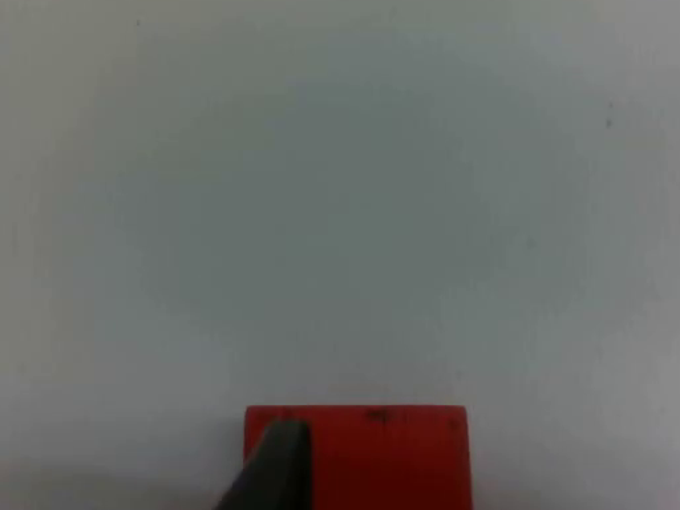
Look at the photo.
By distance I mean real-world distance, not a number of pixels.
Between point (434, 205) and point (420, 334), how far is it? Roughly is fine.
4cm.
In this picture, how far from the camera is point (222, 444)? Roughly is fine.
22cm.
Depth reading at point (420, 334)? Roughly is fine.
22cm.
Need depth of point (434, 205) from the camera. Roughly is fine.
23cm.
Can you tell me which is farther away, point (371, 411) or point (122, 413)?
Point (122, 413).
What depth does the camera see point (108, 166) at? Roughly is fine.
24cm.
